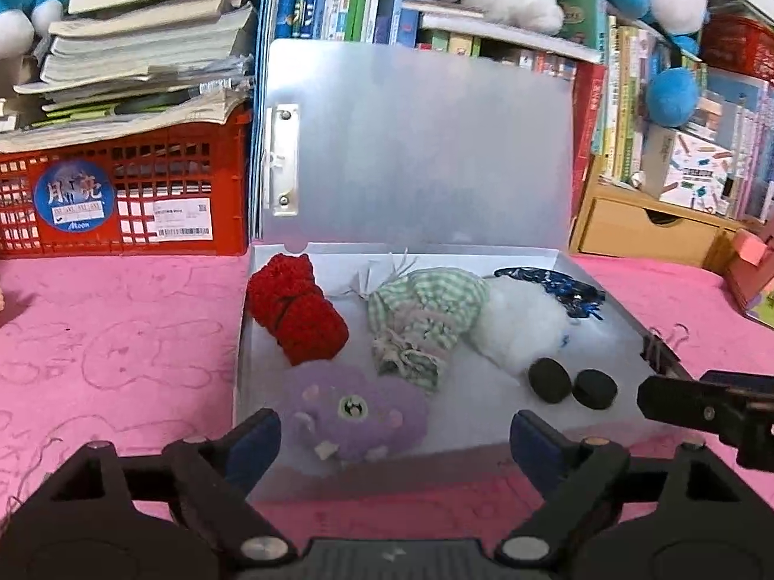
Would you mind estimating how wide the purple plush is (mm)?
Approx. 74 mm.
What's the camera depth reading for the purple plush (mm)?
Approx. 211 mm.
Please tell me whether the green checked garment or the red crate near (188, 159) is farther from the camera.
The red crate.
